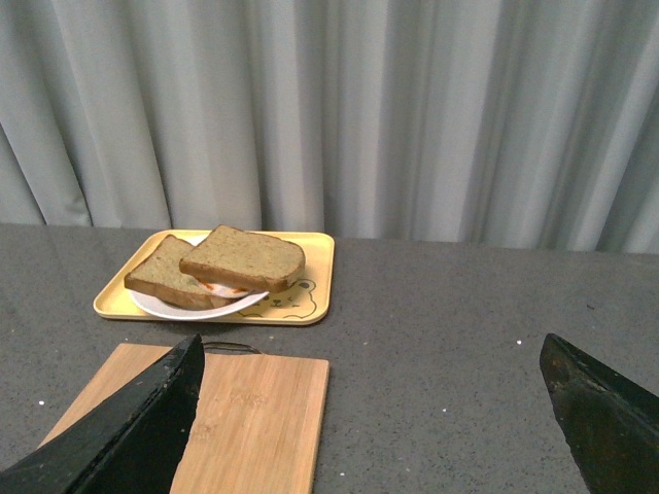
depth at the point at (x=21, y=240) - 713 mm.
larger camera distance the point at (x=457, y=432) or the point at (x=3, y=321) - The point at (x=3, y=321).
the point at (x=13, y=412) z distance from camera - 407 mm.
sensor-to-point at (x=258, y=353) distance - 471 mm.
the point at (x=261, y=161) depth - 689 mm.
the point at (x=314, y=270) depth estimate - 617 mm.
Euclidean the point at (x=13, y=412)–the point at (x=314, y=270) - 385 mm.
